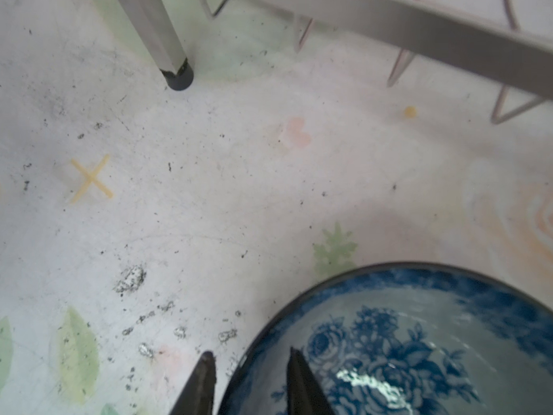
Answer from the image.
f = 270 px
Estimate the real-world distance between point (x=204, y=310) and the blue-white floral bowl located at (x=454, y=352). 10.7 cm.
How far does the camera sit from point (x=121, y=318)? 13.1 cm.
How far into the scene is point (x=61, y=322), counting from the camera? 13.0 cm.
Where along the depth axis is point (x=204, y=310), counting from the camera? 13.2 cm.
